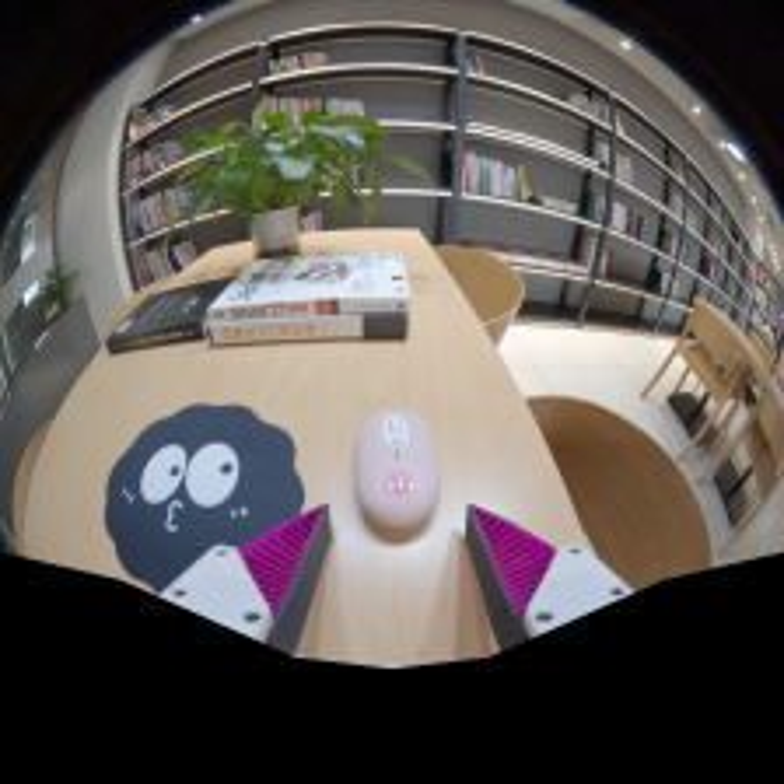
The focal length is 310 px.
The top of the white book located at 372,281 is 54 millimetres above the work surface.
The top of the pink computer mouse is 37 millimetres above the work surface.
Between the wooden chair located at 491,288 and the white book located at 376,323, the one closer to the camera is the white book.
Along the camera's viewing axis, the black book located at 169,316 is 382 millimetres out.
